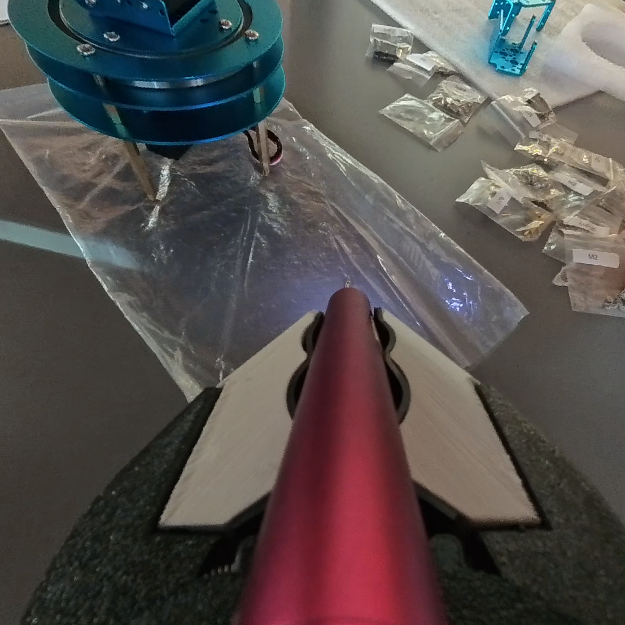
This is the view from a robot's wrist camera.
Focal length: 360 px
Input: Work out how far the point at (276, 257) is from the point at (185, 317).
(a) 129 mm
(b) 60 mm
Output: (b) 60 mm
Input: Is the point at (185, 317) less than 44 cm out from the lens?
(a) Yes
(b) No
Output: (a) Yes
